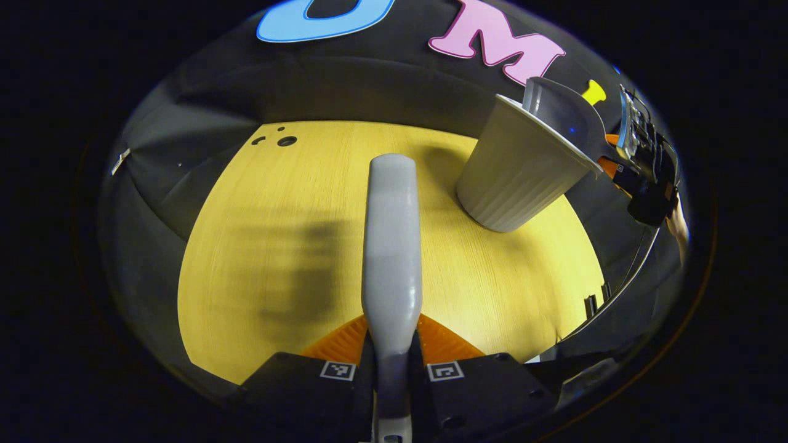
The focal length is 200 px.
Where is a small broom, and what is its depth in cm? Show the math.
Pixel: (391, 246)
Opposite edges: (362, 298), (422, 298)
Size in pixels = 422 - 362 = 60 px
Actual size ≈ 3.3 cm
Distance from the camera = focal length * actual size / size in pixels = 200 * 3.3 / 60 = 11.0 cm
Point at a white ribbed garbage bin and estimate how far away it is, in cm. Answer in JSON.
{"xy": [517, 172], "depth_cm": 24.6}
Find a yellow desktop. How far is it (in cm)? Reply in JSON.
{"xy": [277, 246], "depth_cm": 27.6}
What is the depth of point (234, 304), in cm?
20.0
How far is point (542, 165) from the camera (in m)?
0.206
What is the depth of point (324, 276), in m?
0.267
